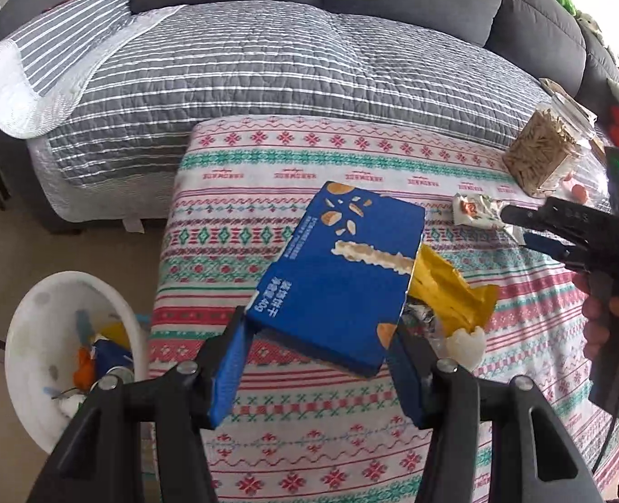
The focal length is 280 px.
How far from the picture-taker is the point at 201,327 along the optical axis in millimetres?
186

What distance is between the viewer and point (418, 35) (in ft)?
1.651

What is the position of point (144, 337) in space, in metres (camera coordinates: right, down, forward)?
(-0.137, 0.072, 0.195)

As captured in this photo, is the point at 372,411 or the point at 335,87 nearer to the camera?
the point at 372,411

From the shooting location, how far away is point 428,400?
0.064 meters

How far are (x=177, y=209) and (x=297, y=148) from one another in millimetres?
136

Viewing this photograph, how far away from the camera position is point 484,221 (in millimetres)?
247

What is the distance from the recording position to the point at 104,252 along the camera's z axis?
1.759ft

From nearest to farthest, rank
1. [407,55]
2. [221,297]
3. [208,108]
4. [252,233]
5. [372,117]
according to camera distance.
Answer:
[221,297] < [252,233] < [208,108] < [372,117] < [407,55]

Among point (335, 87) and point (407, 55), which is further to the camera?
point (407, 55)

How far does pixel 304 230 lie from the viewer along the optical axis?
130mm

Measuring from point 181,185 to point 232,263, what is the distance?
0.105 m

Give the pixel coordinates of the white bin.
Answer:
(37, 302)

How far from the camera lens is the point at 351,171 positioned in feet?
0.910

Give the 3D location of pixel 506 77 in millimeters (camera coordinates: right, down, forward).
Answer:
(481, -424, 457)

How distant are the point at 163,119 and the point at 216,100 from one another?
77mm

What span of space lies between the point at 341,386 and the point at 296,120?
0.878 feet

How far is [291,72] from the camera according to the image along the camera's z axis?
295 mm

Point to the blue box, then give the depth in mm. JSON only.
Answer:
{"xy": [341, 275], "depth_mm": 114}
